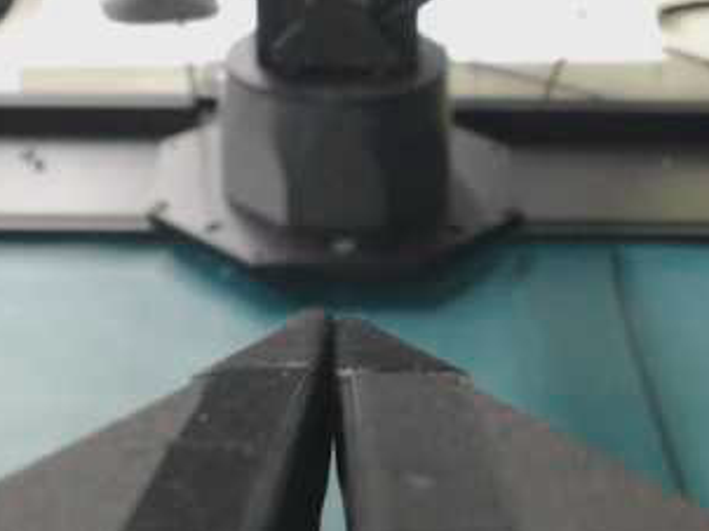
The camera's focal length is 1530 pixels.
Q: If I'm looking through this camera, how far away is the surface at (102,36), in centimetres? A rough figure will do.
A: It's 114 centimetres away.
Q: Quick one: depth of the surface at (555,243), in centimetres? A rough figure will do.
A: It's 76 centimetres away.
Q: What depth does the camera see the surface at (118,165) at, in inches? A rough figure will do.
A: 34 inches from the camera.
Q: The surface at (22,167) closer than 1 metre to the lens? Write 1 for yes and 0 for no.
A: 1
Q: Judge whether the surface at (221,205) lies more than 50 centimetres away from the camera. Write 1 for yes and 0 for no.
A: 1
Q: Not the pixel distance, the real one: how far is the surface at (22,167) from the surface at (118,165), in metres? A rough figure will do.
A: I get 0.05 metres.
